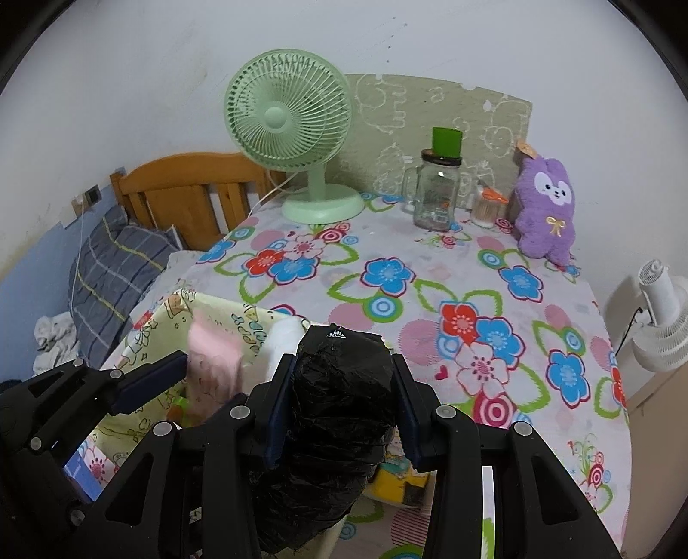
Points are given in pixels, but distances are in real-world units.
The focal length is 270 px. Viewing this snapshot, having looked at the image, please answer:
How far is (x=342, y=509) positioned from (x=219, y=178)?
2.592ft

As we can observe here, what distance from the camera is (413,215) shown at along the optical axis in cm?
50.4

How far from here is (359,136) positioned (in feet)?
1.671

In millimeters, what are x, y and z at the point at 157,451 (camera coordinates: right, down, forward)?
(-53, 45, 52)

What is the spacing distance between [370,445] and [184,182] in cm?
91.0

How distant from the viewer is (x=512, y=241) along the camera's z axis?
1.428ft

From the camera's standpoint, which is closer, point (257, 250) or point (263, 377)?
point (263, 377)

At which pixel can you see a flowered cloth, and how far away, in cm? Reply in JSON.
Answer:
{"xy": [387, 275], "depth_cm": 36.6}

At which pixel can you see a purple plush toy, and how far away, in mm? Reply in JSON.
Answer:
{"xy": [546, 215], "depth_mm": 355}

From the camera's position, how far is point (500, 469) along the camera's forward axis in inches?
2.37

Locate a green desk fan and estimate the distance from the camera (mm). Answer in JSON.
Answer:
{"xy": [288, 129], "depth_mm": 329}

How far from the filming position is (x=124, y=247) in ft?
2.395

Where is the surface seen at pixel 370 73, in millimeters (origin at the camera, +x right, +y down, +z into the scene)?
(59, -453, 401)

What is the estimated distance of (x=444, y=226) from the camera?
0.439 meters

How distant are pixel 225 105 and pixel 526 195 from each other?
55.7 cm

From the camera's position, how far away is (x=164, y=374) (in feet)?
0.376

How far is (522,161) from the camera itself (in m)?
0.398

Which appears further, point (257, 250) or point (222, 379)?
point (257, 250)

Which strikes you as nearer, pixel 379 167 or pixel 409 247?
pixel 409 247

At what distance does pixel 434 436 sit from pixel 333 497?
5.7cm
